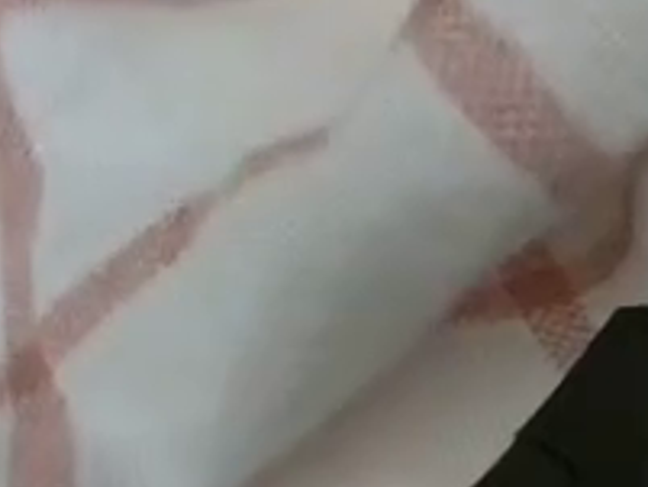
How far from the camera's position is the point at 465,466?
156mm

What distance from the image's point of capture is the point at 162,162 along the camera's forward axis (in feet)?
0.556

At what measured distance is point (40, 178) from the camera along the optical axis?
0.565 feet

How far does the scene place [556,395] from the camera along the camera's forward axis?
0.081 m

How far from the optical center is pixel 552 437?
0.073 metres

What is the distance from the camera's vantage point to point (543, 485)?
6.7 centimetres
